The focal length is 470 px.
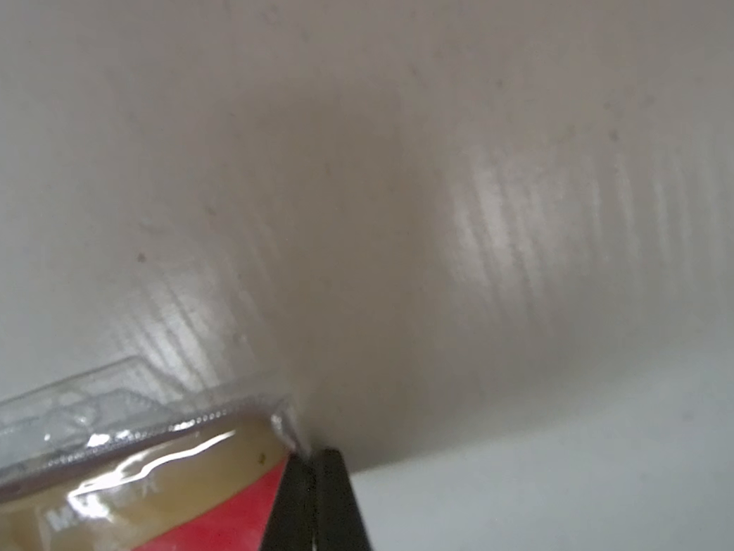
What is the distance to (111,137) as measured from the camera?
0.07m

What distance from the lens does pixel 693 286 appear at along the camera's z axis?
90mm

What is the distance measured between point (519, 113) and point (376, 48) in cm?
2.4

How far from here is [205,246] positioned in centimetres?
7.9

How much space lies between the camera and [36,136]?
67 mm

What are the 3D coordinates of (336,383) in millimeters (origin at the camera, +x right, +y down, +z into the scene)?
(-6, 19, 94)

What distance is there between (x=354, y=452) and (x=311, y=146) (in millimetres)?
60

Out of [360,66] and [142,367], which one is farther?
[142,367]

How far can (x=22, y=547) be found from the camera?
0.10 meters

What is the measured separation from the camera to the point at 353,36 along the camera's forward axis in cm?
6.6

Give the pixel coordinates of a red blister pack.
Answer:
[136,543]

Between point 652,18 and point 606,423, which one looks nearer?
point 652,18

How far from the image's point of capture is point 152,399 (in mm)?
92

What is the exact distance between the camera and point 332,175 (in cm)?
7.5

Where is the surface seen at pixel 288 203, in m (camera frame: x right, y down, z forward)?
(-0.013, -0.011, 0.077)

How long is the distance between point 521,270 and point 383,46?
0.04 metres

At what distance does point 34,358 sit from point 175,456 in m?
0.03
